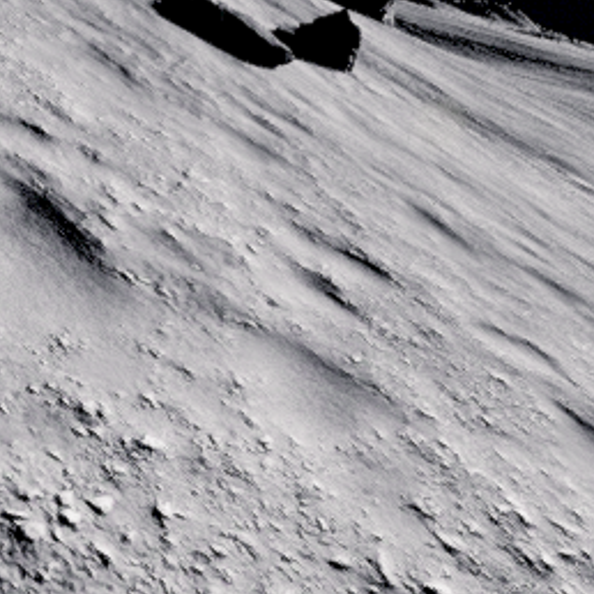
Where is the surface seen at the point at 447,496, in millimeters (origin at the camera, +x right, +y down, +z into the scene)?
(765, 996, 3762)

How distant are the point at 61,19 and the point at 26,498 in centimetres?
702

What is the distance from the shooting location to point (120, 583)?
2.38 metres

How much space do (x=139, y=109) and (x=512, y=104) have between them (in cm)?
2922

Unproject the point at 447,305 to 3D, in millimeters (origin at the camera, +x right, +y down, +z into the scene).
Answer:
(1333, 55, 6474)

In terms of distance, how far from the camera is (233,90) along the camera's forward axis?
9536 mm

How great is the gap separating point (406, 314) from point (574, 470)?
1.65m

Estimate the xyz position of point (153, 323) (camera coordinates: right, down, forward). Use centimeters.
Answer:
(-73, 12, 376)

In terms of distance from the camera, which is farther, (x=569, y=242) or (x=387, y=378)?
(x=569, y=242)

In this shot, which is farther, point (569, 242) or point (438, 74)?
point (438, 74)

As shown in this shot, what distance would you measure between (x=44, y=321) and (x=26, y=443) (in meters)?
0.80

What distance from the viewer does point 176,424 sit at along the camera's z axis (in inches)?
125

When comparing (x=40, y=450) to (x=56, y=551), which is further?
(x=40, y=450)

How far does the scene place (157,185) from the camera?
5.39 metres

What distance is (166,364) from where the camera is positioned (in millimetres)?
3513

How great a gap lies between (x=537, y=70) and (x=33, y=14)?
3052 inches

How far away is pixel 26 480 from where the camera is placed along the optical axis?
8.31ft

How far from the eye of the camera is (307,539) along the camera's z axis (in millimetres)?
2972

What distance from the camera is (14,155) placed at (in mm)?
4629

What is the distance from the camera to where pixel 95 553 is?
2.42m

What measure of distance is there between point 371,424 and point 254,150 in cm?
432

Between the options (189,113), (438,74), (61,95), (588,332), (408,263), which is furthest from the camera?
(438,74)

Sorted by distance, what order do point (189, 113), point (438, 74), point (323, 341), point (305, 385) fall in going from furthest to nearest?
point (438, 74), point (189, 113), point (323, 341), point (305, 385)
